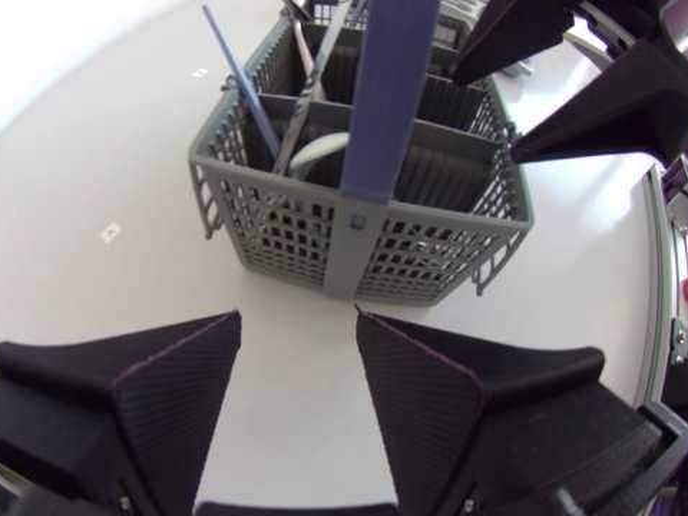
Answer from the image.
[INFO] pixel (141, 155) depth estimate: 0.260 m
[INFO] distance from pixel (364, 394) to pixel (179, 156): 0.254 m
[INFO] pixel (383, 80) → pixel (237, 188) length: 0.085 m
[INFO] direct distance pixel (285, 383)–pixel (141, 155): 0.250 m
